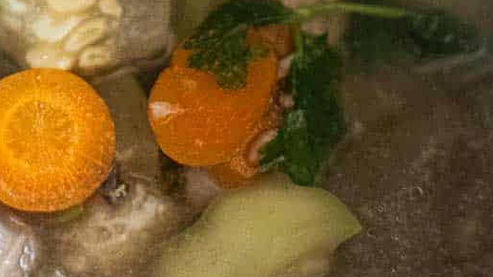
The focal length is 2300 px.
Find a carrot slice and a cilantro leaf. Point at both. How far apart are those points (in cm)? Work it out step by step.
Carrot slice: at (39, 139), depth ≈ 41.9 cm
Cilantro leaf: at (309, 112), depth ≈ 42.4 cm
Difference in the image plane ≈ 5.0 cm
Depth difference = 42.4 - 41.9 = 0.5 cm
Total distance = √(difference in the image plane² + depth difference²) = √(5.0² + 0.5²) = 5.0 cm
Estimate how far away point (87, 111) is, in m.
0.42
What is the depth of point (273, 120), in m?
0.42
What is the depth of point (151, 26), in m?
0.44
